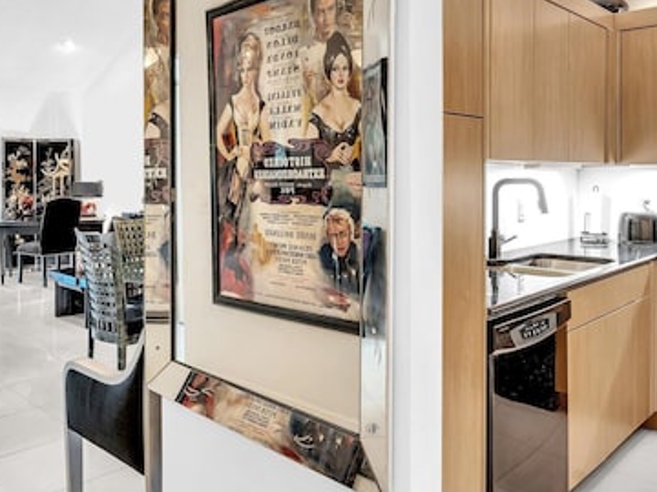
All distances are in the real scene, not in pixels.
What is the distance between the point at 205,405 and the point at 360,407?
56 cm

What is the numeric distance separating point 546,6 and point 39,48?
6515mm

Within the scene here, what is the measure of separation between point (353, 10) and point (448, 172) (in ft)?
1.83

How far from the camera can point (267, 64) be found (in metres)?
1.60

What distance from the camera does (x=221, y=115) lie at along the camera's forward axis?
68.6 inches

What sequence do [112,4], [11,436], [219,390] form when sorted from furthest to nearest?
[112,4], [11,436], [219,390]

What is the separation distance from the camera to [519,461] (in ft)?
7.36

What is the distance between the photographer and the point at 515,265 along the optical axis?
3221 millimetres

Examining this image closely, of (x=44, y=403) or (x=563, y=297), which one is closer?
(x=563, y=297)

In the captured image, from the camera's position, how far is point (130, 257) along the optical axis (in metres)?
4.50

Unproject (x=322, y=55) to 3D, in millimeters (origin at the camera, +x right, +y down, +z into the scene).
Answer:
(-16, -463, 1482)

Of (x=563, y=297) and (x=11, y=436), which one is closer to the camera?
(x=563, y=297)

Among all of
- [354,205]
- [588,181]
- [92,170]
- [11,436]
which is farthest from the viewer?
[92,170]

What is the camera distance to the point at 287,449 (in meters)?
1.63

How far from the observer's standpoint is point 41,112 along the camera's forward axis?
858 cm

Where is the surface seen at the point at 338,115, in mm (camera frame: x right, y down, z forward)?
(23, -310, 1460)

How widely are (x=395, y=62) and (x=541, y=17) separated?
5.86 feet

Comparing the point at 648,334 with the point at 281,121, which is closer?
the point at 281,121

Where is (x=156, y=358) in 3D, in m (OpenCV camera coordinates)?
(-0.56, 0.35, 2.04)

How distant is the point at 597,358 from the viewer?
280cm

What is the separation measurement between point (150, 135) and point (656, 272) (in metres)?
2.71

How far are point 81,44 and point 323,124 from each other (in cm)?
716

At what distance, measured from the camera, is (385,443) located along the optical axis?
57.4 inches
